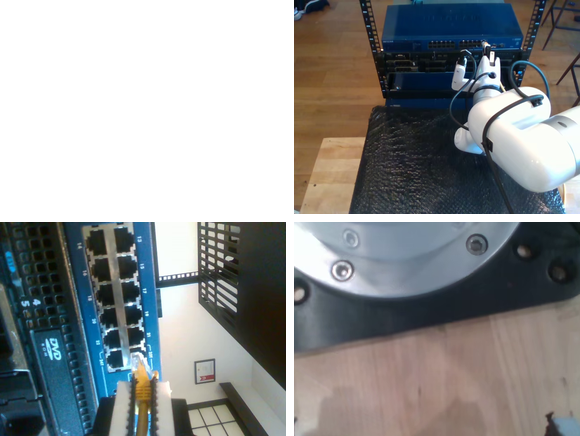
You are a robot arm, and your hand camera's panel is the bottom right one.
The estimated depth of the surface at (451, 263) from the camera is 15.7 cm.
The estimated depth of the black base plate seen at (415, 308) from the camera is 16.5 cm.
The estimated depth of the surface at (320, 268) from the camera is 16.2 cm.
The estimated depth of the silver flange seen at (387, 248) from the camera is 12.5 cm.
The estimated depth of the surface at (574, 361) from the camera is 18.0 cm.
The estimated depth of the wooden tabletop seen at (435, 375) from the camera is 17.8 cm.
